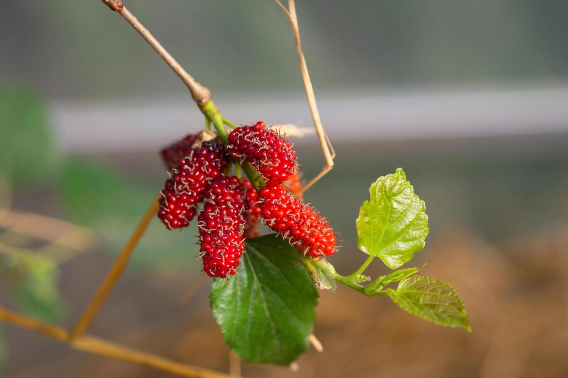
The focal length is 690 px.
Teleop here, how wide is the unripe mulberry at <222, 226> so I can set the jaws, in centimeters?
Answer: 1.0 cm
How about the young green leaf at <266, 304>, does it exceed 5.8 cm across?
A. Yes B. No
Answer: B
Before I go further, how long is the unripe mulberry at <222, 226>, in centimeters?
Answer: 2.3 cm
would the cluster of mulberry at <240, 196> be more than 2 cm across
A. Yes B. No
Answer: A
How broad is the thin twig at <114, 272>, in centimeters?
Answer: 0.3 cm
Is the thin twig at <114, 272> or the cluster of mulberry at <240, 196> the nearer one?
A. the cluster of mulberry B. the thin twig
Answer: A
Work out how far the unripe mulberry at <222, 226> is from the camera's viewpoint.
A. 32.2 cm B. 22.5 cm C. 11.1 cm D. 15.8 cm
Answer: D
